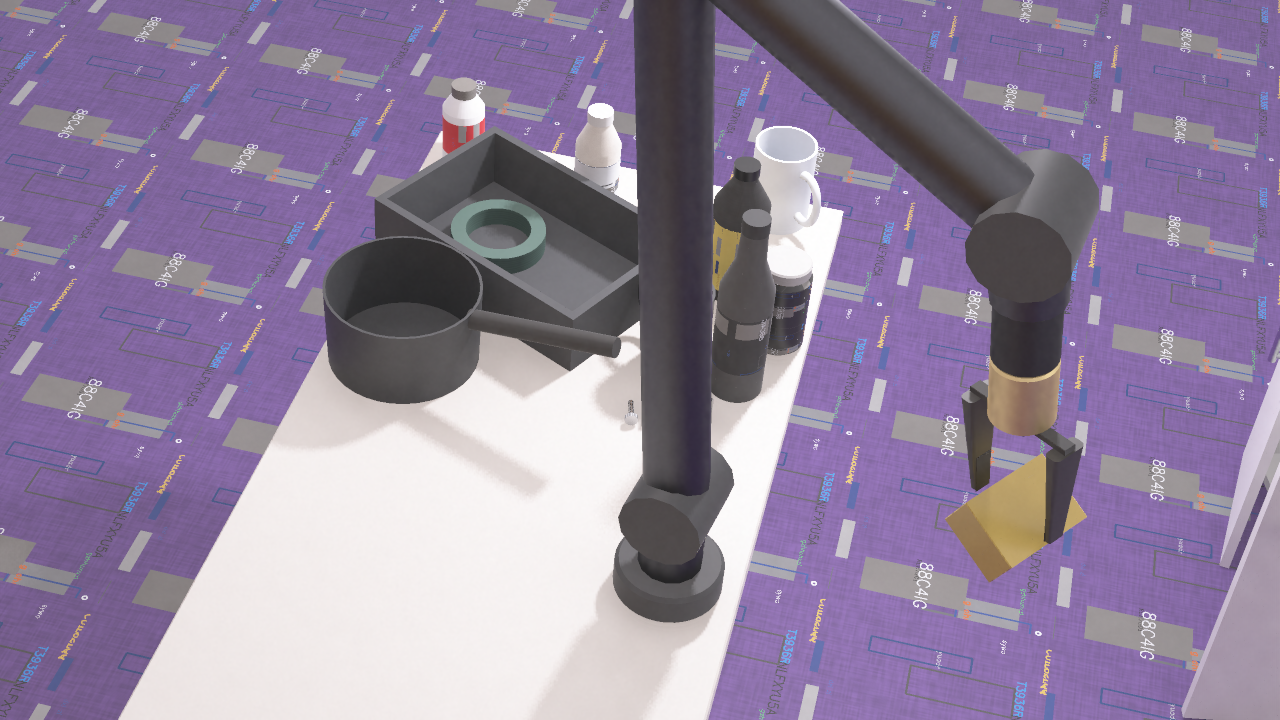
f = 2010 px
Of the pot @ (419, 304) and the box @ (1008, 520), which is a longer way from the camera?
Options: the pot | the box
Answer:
the pot
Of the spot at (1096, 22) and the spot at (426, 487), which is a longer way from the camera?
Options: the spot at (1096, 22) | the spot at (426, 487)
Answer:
the spot at (1096, 22)
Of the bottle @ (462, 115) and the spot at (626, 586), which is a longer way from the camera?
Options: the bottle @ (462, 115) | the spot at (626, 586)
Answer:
the bottle @ (462, 115)
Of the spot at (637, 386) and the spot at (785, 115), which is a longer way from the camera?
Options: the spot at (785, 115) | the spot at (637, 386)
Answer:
the spot at (785, 115)
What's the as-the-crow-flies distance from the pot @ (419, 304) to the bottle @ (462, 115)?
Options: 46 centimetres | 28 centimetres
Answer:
28 centimetres
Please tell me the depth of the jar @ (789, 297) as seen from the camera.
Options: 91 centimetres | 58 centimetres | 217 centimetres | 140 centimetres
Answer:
217 centimetres
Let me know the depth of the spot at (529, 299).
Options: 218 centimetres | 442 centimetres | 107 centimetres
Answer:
218 centimetres
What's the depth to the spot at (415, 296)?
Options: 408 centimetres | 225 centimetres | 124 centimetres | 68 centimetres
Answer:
225 centimetres
